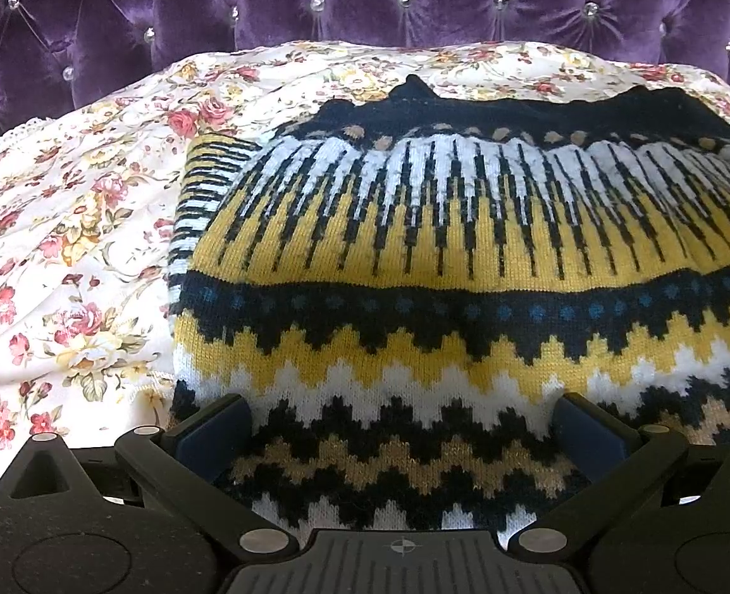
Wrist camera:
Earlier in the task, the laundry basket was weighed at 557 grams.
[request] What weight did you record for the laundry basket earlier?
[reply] 557 grams
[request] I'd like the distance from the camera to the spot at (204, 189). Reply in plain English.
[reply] From the lens, the spot at (204, 189) is about 195 mm away.
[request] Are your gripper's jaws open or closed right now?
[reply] Wide open
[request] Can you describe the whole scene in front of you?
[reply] A patterned knitted sweater in yellow, black, white and brown lies on a cream fabric printed with red, pink and yellow flowers. Behind it is a purple tufted surface with shiny buttons, like a headboard. My dark gripper fingers reach in from the bottom of the view.
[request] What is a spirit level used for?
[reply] It is used to check whether a surface is perfectly horizontal or vertical.
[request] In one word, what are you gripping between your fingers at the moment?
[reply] Nothing
